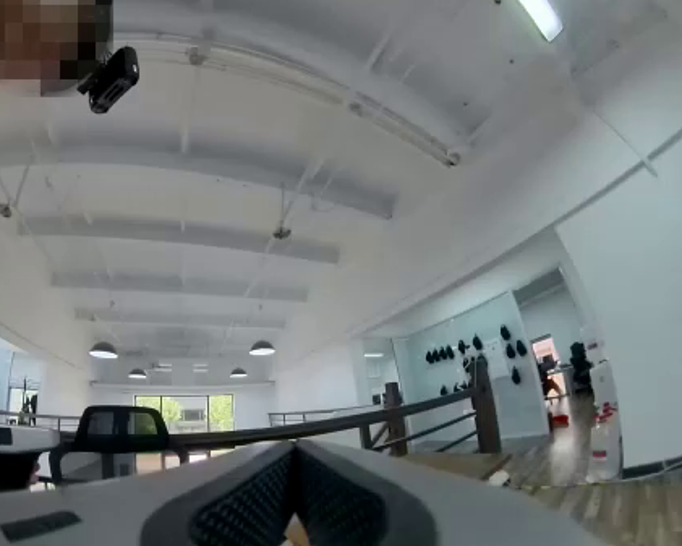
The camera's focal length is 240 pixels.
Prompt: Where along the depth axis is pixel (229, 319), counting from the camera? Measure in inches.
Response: 213.6in

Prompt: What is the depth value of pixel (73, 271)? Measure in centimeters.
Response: 295.7cm

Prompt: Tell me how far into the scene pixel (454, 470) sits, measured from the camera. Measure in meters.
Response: 0.815m

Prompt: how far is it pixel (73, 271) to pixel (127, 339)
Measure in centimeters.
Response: 258.9cm

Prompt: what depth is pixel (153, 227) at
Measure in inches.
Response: 118.7in

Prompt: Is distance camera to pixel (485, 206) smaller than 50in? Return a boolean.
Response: False

